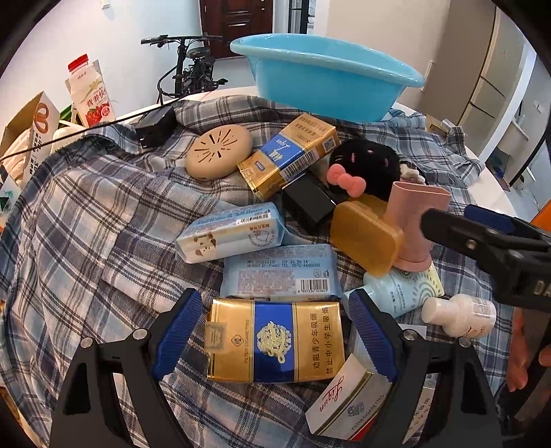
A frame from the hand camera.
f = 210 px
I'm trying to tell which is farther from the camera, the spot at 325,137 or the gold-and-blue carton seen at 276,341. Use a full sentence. Comparing how far the spot at 325,137 and the gold-and-blue carton seen at 276,341 are from the camera, the farther is the spot at 325,137.
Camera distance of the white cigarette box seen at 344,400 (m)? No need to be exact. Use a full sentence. The white cigarette box seen at 344,400 has a depth from the camera of 0.08 m.
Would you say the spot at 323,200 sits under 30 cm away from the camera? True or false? true
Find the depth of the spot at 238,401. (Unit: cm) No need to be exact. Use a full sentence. Relative to the camera, the spot at 238,401 sits at a depth of 11 cm.
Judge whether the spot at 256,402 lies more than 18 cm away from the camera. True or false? false
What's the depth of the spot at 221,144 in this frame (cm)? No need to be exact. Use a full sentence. The camera sees the spot at 221,144 at a depth of 21 cm.
